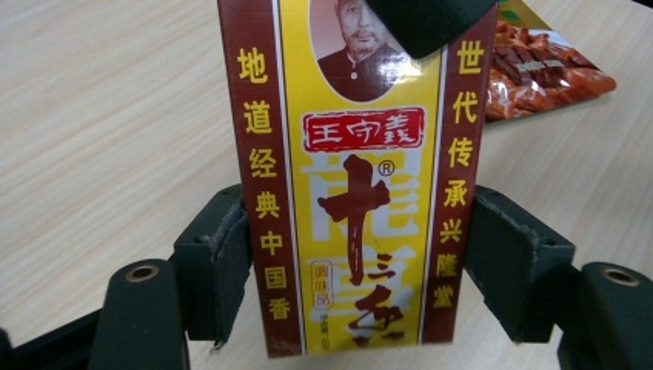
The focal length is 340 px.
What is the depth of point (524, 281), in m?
0.066
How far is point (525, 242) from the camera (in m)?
0.065
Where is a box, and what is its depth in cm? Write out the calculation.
Location: (359, 117)
Opposite edges: (242, 178), (473, 178)
Span in pixels = 473 - 242 = 231 px
Physical span ~ 5.1 cm
Distance = focal length * physical span / span in pixels = 340 * 5.1 / 231 = 7.5 cm
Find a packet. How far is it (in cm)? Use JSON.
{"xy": [545, 77], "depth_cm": 23.3}
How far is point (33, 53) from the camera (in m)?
0.251
